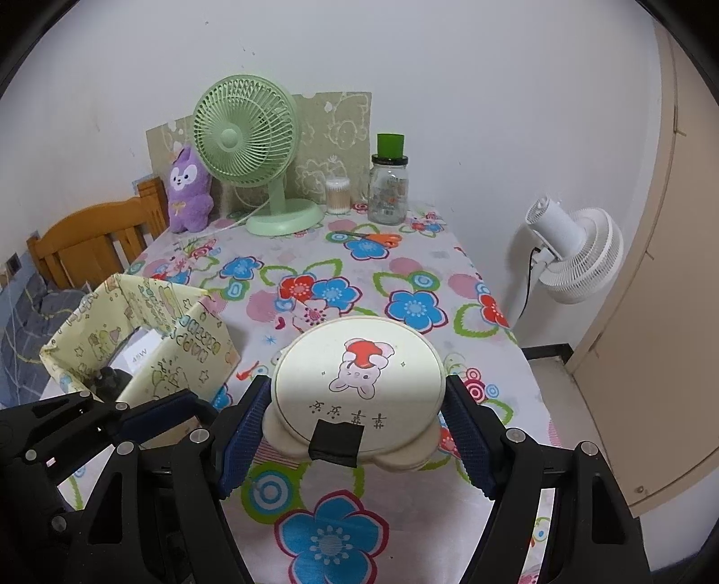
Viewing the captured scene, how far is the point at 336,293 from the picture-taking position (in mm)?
375

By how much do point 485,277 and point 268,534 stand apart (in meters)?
0.858

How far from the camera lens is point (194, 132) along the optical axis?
0.367 metres

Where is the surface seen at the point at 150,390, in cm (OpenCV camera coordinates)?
(-15.5, 6.2, 15.8)

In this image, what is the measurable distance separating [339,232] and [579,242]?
57.5 cm

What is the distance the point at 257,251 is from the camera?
0.472 meters

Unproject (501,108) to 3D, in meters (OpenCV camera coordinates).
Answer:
(0.352, -0.487, 0.475)

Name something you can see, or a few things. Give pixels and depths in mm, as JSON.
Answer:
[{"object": "tabletop", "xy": [333, 530], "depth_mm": 159}]

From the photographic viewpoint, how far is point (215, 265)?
17.12 inches

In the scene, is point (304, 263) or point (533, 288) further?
point (533, 288)

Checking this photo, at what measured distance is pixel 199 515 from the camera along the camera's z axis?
43mm

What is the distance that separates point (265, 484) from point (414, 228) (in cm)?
50.8

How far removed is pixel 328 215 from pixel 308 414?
0.553 m

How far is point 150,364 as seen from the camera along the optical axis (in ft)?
0.532

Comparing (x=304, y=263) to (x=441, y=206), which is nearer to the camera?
(x=304, y=263)

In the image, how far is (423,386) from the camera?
104 mm

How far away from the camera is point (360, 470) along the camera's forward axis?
200mm

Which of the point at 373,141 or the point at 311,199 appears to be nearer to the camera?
the point at 373,141
